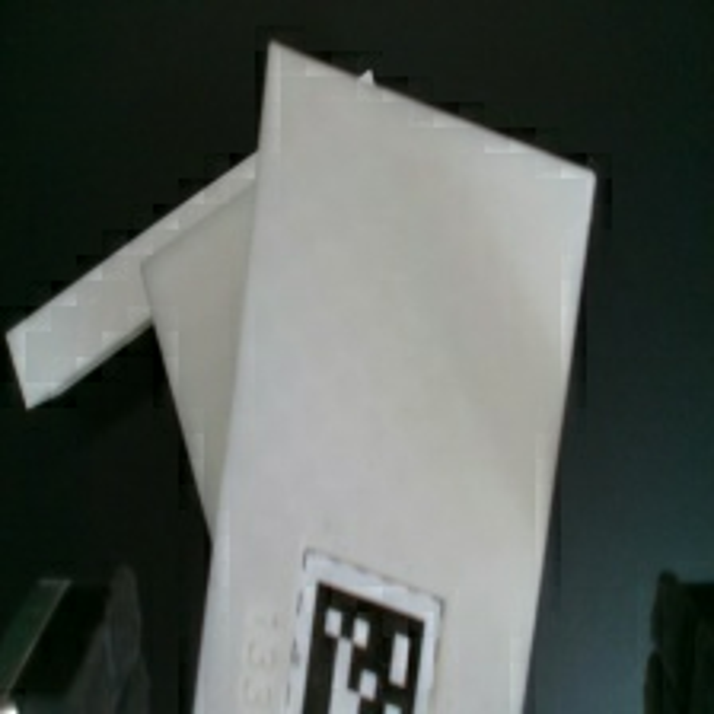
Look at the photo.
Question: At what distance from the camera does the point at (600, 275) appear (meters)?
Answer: ~0.269m.

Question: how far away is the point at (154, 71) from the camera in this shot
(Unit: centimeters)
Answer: ~24.5cm.

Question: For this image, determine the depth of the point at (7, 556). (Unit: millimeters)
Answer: ~248mm.

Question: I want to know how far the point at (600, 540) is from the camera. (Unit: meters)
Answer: ~0.273m.

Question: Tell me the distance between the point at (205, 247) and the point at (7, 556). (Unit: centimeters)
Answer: ~20.1cm.

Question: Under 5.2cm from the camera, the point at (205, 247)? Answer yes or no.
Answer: No.

